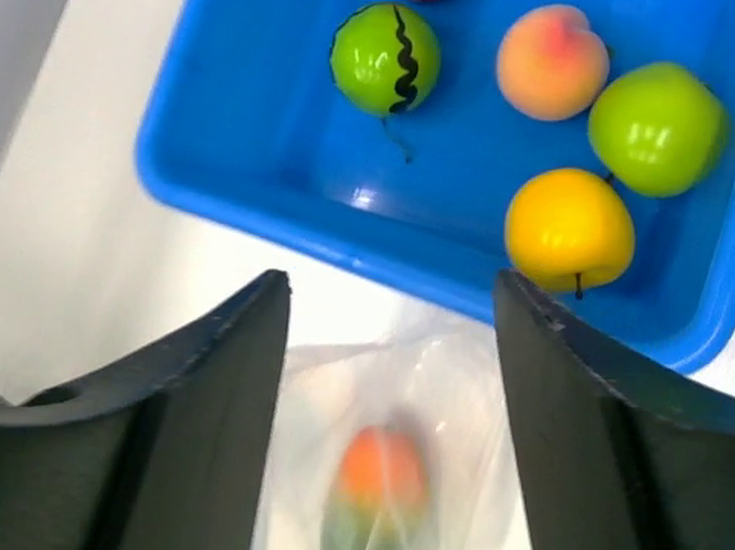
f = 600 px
**Question:** Is the yellow fruit seen at (569, 235) wider than 3 centimetres across?
**Answer:** yes

**Question:** Determine whether the yellow fruit seen at (569, 235) must move left or right to become horizontally centred in the image.
**Answer:** left

